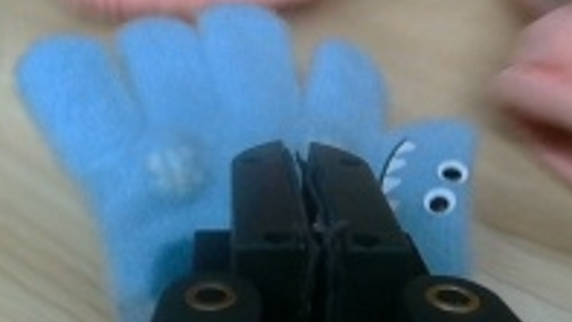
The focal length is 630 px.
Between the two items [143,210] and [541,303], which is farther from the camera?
[541,303]

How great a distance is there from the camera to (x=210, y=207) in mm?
100

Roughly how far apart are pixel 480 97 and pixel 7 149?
5.08 inches

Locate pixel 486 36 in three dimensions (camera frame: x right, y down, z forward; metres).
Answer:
(0.058, -0.036, 0.190)

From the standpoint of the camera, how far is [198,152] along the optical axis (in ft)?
0.341

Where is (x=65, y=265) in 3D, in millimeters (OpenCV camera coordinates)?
(-53, 25, 147)

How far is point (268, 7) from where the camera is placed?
17.9cm

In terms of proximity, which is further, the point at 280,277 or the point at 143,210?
the point at 143,210

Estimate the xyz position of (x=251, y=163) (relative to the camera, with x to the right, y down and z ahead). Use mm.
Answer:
(-5, 0, 93)

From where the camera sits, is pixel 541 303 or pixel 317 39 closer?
pixel 541 303

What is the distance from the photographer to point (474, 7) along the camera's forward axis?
196 millimetres

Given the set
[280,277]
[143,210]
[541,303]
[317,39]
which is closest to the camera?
[280,277]

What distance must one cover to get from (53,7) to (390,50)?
0.102 m

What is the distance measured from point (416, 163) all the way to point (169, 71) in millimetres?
48

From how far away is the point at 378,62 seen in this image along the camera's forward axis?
7.19 inches

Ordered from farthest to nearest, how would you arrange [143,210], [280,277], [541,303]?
[541,303], [143,210], [280,277]

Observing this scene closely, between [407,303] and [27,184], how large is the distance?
0.387ft

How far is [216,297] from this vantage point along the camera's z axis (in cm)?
7.1

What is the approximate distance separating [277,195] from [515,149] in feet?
0.344

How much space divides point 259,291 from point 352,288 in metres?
0.011

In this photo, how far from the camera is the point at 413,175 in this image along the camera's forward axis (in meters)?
0.100

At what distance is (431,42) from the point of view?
0.616 feet

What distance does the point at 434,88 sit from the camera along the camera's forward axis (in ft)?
0.588
